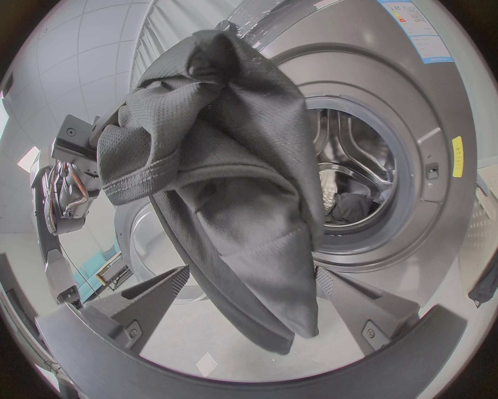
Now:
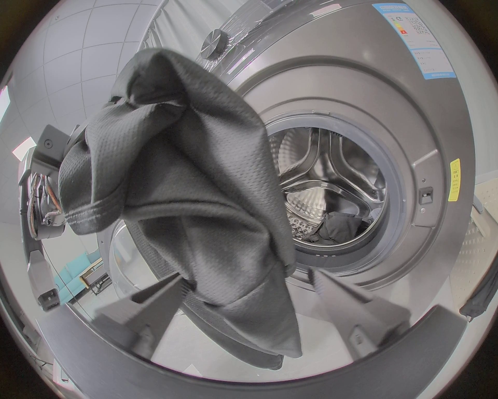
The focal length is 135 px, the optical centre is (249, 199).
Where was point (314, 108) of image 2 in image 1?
[324, 91]
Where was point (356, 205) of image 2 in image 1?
[367, 187]
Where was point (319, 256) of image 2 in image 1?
[333, 236]
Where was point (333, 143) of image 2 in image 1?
[342, 125]
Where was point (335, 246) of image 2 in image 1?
[348, 226]
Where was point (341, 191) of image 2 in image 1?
[352, 173]
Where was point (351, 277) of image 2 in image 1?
[365, 254]
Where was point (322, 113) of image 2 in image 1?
[332, 95]
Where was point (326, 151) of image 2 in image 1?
[335, 134]
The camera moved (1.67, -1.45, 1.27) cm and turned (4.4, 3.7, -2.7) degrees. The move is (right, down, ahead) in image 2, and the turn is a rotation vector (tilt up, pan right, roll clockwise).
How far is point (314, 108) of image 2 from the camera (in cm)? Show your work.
Match in image 1: (324, 91)
Lens distortion: too large to triangulate
Estimated depth ≈ 14.2 cm
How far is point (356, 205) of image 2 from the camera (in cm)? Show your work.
Match in image 1: (367, 187)
Lens distortion: too large to triangulate
Estimated depth ≈ 41.1 cm
